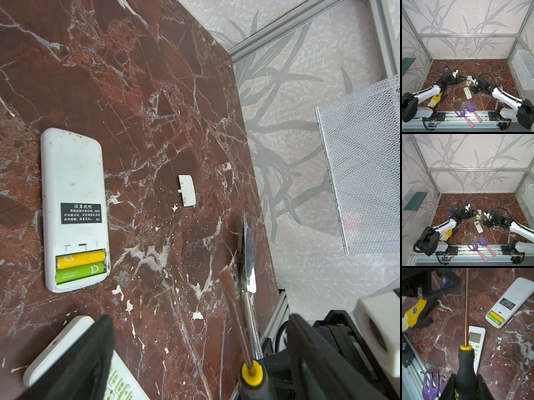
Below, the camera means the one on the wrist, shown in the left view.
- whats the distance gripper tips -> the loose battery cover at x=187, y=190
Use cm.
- Approximately 28.3 centimeters.
